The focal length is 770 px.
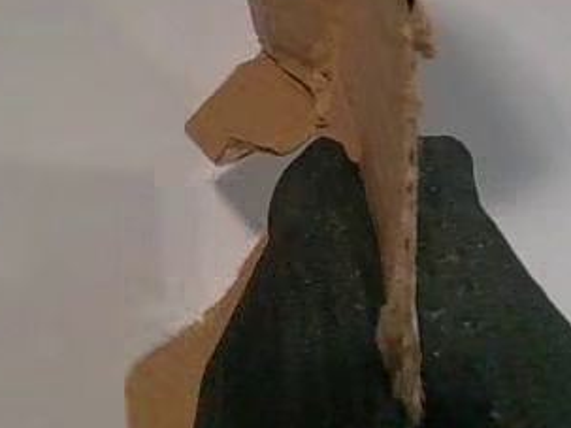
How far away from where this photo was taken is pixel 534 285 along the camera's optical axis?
0.224 feet

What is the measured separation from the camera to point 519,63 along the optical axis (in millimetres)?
261

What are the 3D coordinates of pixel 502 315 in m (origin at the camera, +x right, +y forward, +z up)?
(0.018, 0.065, -0.008)

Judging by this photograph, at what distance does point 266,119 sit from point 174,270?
1.79 inches

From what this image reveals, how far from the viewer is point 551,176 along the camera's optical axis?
0.214 metres

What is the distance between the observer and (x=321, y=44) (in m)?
0.146

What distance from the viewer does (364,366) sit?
0.063m

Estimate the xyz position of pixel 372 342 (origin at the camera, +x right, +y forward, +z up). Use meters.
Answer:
(0.007, 0.064, -0.010)

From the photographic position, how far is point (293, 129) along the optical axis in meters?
0.160

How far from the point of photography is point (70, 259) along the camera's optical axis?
0.194 meters

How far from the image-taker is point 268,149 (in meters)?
0.165

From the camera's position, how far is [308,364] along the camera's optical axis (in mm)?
64

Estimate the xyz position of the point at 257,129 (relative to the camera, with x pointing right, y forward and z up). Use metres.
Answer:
(-0.006, 0.167, 0.019)
